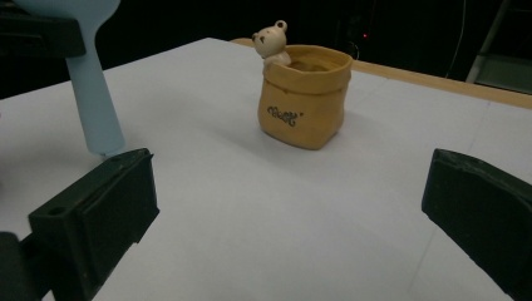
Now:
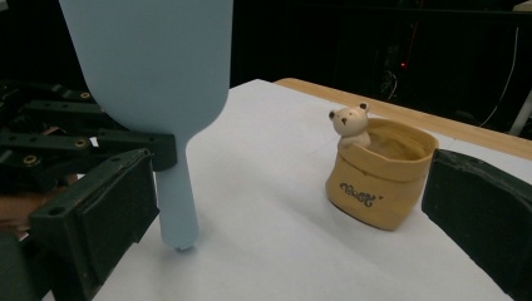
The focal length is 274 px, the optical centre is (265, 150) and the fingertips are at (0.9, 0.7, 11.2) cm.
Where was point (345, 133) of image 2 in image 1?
[266, 53]
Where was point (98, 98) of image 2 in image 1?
out of view
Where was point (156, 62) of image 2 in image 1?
out of view
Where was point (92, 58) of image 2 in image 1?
out of view
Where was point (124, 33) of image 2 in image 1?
out of view
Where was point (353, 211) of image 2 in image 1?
[281, 134]
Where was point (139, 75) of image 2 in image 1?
out of view
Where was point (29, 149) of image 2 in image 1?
out of view
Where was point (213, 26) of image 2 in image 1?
out of view
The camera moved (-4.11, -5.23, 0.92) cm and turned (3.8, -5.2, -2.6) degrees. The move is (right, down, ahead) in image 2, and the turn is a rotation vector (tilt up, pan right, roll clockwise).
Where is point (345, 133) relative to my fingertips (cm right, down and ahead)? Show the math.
Match in image 1: (266, 53)
Lens distortion: small
With the camera's turn undone = (266, 53) rotated by (-3.8, 5.2, 2.6) degrees = (295, 73)
Shift in y = 73 - 133 = -60 px
Pixels from centre = 73 - 150 = -77 px
Depth = (focal length * move down - pixels from centre * move ahead) / shift = (274 * (-5.23) - (-77) * 0.92) / (-60) = (-1433.02 - (-70.84)) / (-60) = -1362.18 / (-60) = 22.7 cm
Right of the camera = (x - centre x) * depth / focal length = (345 - 265) * 22.7 / 274 = 6.6 cm
Down from the camera = (y - centre y) * depth / focal length = (133 - 150) * 22.7 / 274 = -1.4 cm
From the fingertips = (right, down, depth) - fingertips = (6.6, -1.4, 22.7) - (0.9, 0.7, 11.2) = (5.7, -2.1, 11.5) cm
Between the fingers? no
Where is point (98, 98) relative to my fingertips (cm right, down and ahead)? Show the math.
Match in image 1: out of view, so can't triangulate
Depth: about 14.0 cm
Right of the camera = (x - centre x) * depth / focal length = (98 - 265) * 14.0 / 274 = -8.5 cm
Down from the camera = (y - centre y) * depth / focal length = (98 - 150) * 14.0 / 274 = -2.7 cm
From the fingertips = (right, down, depth) - fingertips = (-8.5, -2.7, 14.0) - (0.9, 0.7, 11.2) = (-9.4, -3.4, 2.8) cm
Between the fingers? no
